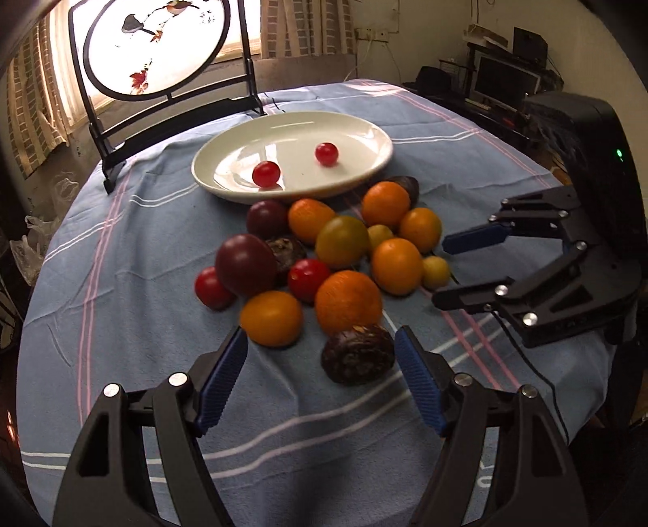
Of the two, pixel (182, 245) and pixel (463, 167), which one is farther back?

pixel (463, 167)

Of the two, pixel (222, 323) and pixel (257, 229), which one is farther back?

pixel (257, 229)

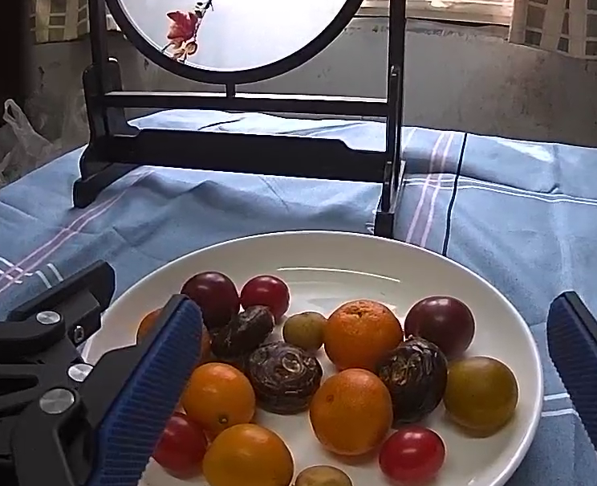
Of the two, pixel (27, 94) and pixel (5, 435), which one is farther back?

pixel (27, 94)

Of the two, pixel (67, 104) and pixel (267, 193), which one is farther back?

pixel (67, 104)

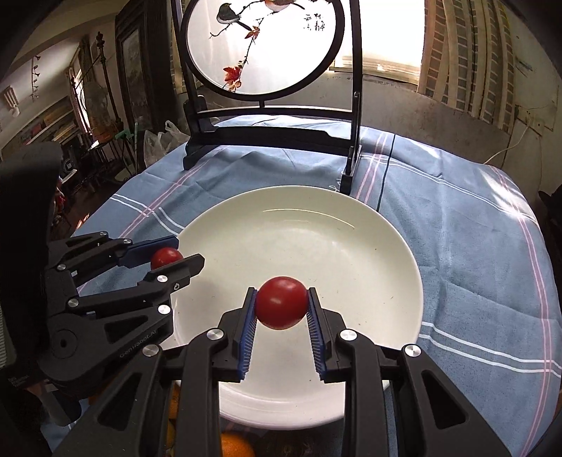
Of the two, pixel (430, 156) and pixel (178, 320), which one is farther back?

pixel (430, 156)

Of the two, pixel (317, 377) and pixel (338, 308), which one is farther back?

pixel (338, 308)

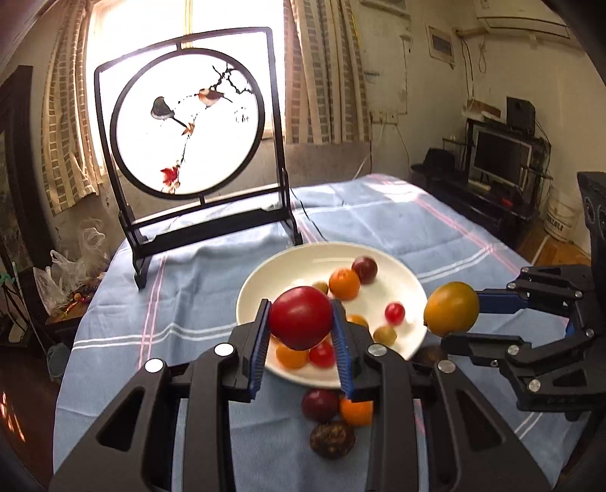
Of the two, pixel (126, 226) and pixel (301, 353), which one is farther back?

pixel (126, 226)

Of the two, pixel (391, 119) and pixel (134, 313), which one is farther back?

pixel (391, 119)

